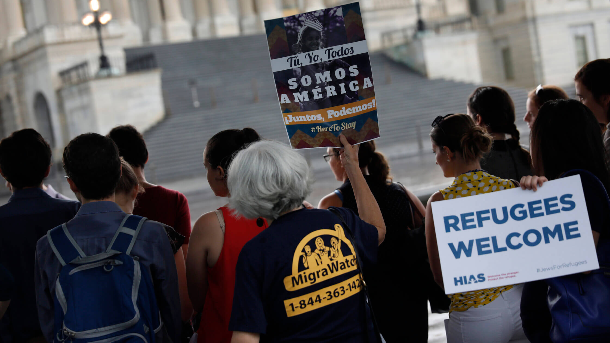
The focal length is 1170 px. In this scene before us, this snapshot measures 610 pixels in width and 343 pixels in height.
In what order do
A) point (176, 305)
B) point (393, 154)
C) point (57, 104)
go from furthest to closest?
1. point (57, 104)
2. point (393, 154)
3. point (176, 305)

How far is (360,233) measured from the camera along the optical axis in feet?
14.5

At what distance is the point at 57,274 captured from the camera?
4.39m

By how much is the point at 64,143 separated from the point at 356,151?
4949 centimetres

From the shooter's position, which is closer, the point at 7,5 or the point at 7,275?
the point at 7,275

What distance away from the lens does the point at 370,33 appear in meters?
66.0

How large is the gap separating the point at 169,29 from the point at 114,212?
62.8 meters

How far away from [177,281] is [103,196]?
462 mm

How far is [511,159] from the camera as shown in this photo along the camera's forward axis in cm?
719

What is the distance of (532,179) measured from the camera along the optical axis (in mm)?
4681

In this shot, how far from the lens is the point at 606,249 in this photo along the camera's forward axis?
4.54 metres

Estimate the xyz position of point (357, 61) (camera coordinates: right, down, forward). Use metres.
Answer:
(0.24, -0.49, 5.23)

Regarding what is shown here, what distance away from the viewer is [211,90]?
4762 cm

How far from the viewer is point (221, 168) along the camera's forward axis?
5.28 m

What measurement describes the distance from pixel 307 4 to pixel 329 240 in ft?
223

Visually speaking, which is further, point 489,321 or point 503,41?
point 503,41

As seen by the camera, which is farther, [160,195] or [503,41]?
[503,41]

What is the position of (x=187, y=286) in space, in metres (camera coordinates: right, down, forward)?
(-0.52, 0.51, 5.14)

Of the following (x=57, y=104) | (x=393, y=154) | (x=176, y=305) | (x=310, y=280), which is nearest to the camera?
(x=310, y=280)

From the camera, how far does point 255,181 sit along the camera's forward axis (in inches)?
158

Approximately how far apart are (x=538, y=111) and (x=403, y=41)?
181ft

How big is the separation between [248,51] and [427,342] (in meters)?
50.4

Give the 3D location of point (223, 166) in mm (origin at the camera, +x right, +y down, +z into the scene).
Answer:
(-369, -21, 5304)
